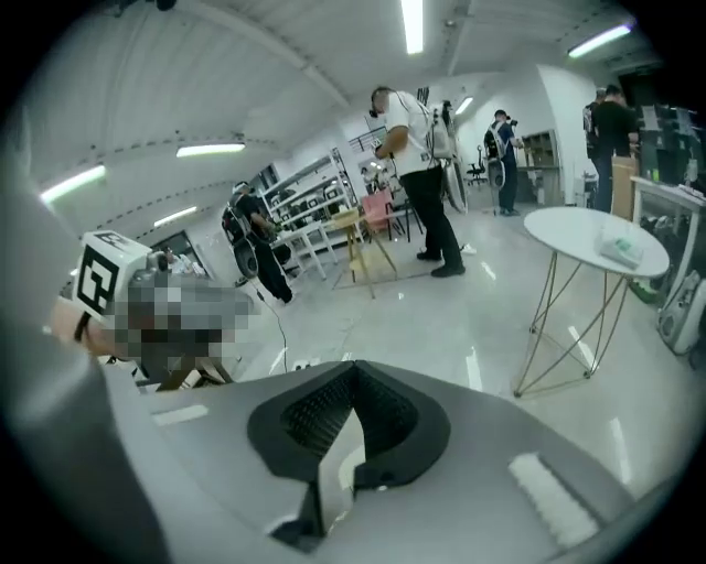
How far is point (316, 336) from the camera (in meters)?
1.389

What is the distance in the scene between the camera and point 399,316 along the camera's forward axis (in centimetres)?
122.7

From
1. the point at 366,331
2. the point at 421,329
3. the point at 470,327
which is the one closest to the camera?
the point at 470,327

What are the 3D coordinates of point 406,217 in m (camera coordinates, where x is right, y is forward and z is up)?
(0.766, 2.334, 0.915)

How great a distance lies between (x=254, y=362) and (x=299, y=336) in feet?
1.723

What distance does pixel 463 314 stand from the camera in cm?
99.1

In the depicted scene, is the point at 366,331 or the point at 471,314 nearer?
the point at 471,314

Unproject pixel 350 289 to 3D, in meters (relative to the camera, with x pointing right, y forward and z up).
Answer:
(-0.055, 1.900, -0.119)

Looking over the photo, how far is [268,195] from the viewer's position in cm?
357.1

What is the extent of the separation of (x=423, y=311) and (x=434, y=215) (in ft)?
2.559

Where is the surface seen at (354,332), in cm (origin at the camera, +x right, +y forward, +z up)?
(-0.3, 126.8, -41.9)

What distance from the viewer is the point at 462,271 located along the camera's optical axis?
134.8 cm

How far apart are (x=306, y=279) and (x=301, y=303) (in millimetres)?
811

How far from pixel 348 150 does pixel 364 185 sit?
82.7cm

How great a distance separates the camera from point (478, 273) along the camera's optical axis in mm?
1265

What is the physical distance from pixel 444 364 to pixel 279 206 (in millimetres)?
4109

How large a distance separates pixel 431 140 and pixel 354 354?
160.9 centimetres

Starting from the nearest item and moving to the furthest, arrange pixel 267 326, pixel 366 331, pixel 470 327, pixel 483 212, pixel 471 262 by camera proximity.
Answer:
pixel 470 327
pixel 366 331
pixel 471 262
pixel 267 326
pixel 483 212

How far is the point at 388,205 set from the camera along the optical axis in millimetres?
2622

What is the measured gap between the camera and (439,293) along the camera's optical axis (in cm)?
126.6

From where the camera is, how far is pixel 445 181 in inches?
41.51

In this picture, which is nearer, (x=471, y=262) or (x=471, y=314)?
(x=471, y=314)
